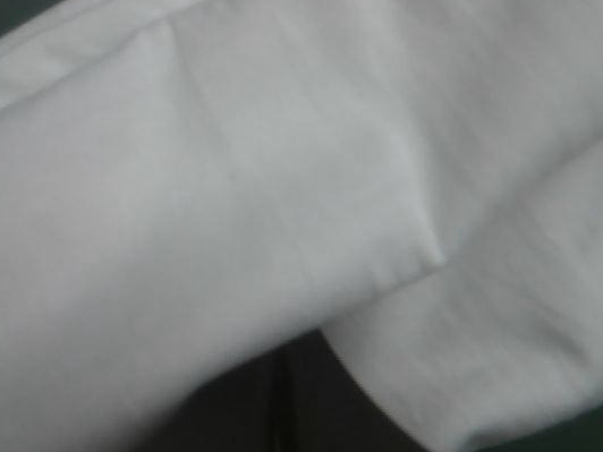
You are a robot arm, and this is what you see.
Let me know whether the spot at (391, 435) is farther from the camera than 3.5 centimeters. Yes.
How far away does the spot at (219, 402) sit from the point where this was shot? Round it. 8 centimeters.
Need depth of the spot at (416, 378) from the camera. Round it. Maybe 13 centimeters.
Which object lies further away from the lens, the spot at (466, 270) or the spot at (25, 99)? The spot at (466, 270) is deeper.
Estimate how far from the lens the spot at (214, 196) is. Round it. The spot at (214, 196) sits about 10 centimeters away.
Depth of the spot at (205, 197) from the viewer? Round it. Estimated at 10 centimeters.
